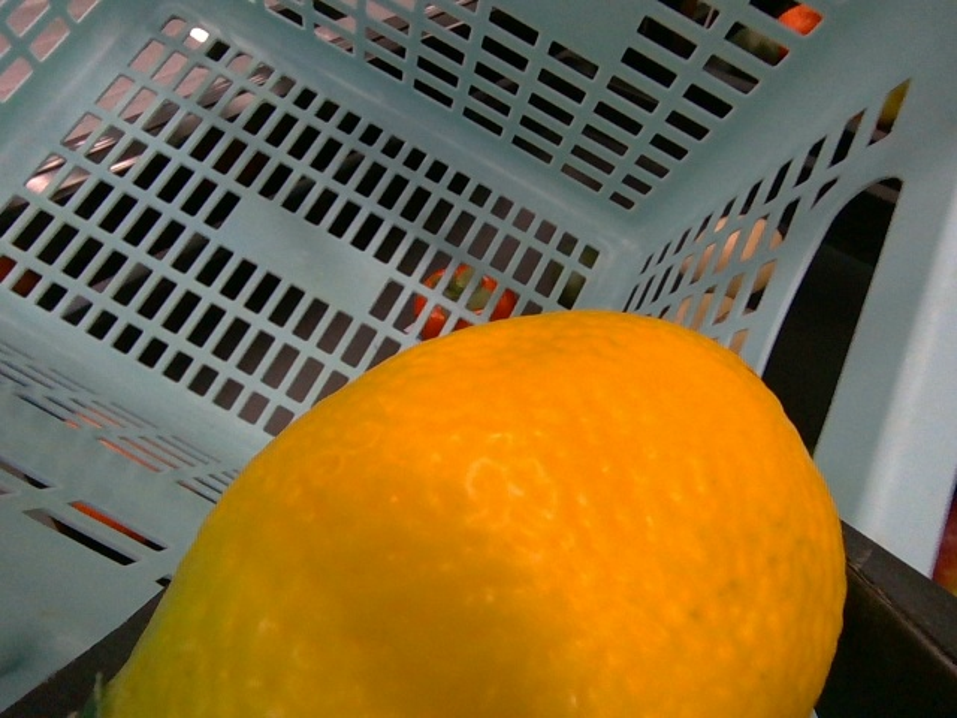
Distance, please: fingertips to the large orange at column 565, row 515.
About 4.6cm.
